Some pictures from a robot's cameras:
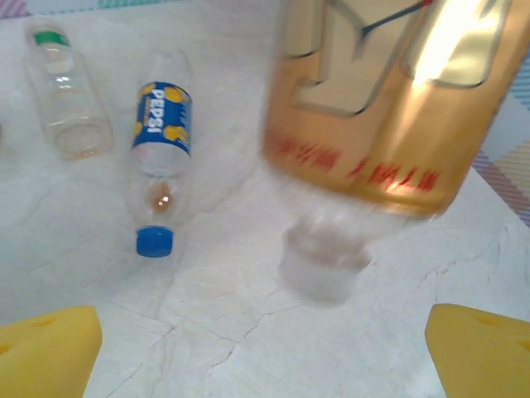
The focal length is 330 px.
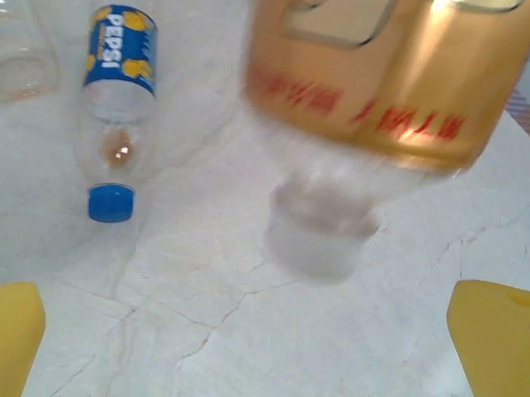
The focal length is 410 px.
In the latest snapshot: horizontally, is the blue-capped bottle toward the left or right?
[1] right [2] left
[2]
